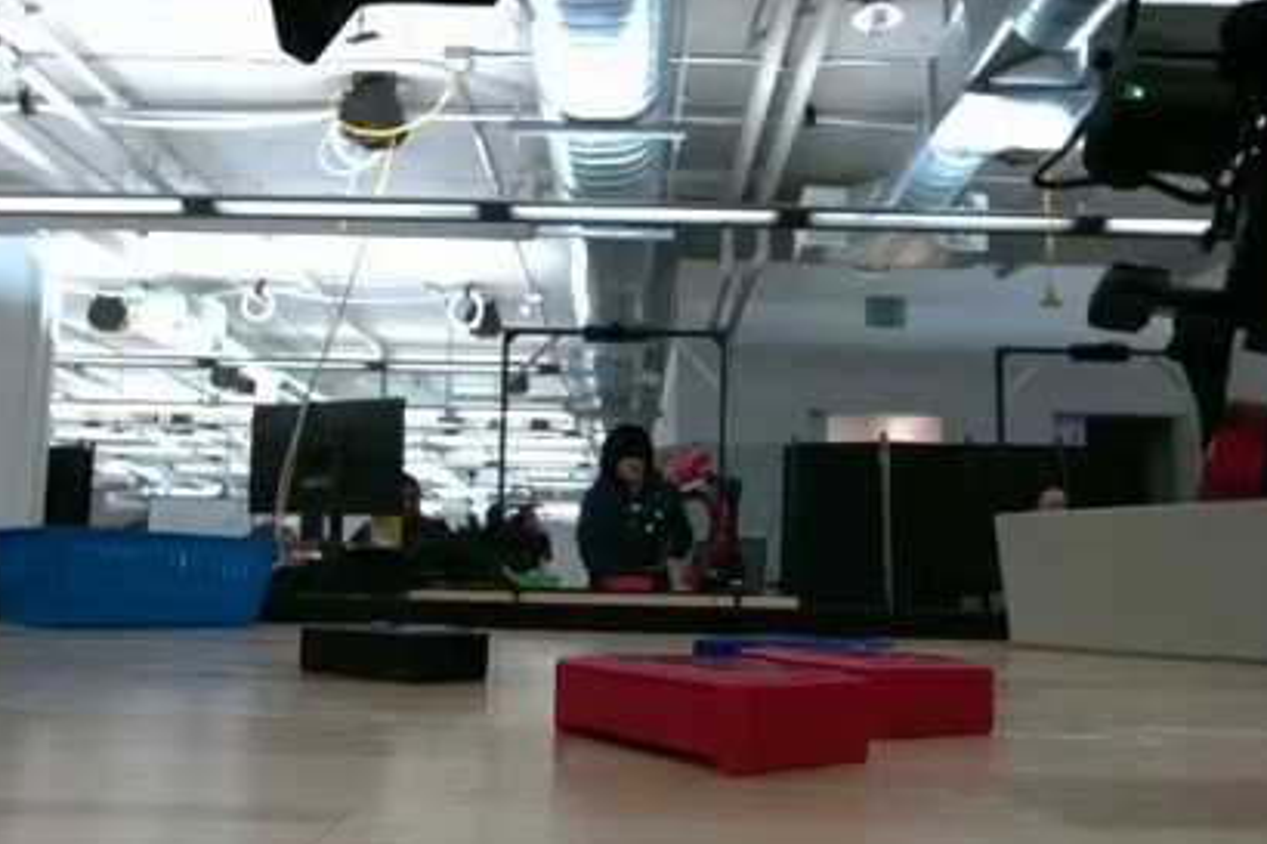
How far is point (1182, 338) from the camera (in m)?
0.550
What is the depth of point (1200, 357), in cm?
54.6
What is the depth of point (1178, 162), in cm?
50.7
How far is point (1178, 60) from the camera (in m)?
0.506
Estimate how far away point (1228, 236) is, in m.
0.568
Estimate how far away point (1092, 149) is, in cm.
53.0
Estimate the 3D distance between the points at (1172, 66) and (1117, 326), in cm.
13.3
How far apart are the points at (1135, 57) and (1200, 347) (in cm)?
15.7
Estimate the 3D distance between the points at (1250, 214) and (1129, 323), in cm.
7.6
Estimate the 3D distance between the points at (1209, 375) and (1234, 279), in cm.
5.3
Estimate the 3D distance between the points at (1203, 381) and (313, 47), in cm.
48.6
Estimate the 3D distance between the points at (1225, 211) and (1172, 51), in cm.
10.5
